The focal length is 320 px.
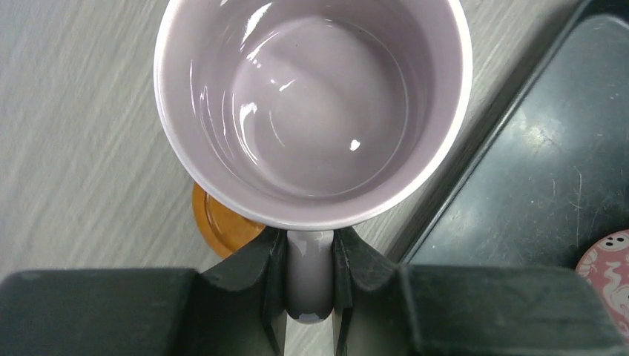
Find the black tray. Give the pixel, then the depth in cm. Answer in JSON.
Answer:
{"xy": [534, 186], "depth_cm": 23.6}

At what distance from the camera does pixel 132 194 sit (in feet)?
0.835

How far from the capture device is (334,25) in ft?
0.402

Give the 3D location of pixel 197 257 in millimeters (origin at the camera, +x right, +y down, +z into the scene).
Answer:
(-94, 62, 257)

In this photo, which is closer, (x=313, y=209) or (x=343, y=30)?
(x=313, y=209)

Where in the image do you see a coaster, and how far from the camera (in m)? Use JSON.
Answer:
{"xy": [220, 223], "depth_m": 0.245}

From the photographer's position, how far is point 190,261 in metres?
0.258

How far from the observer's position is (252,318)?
0.226 feet

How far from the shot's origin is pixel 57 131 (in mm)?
252

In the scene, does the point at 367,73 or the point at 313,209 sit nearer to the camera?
the point at 313,209

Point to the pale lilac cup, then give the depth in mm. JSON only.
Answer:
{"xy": [311, 104], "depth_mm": 126}

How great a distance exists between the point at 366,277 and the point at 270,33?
0.321 ft

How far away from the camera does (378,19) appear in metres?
0.115

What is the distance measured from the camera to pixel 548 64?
0.743 feet

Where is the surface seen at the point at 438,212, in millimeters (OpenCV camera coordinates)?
(93, 24, 240)

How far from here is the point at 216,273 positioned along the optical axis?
77 millimetres

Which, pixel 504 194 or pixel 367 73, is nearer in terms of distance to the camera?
pixel 367 73

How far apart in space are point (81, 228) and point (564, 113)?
38.3 centimetres

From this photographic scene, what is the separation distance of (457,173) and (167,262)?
0.784ft
